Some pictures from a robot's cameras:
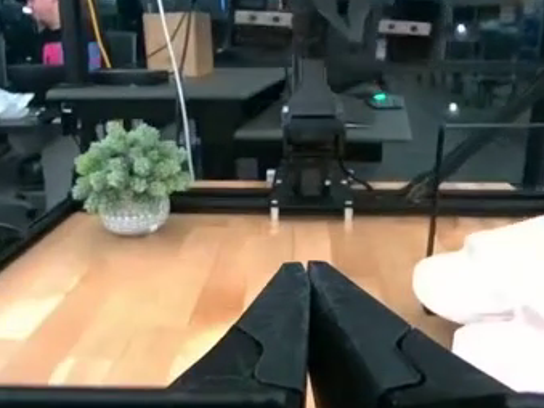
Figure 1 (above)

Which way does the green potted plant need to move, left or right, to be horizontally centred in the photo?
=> right
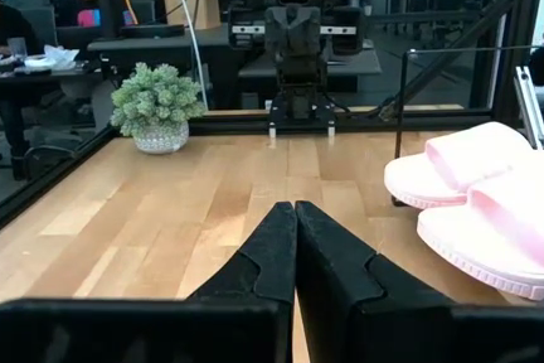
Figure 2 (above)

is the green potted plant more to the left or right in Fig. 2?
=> left
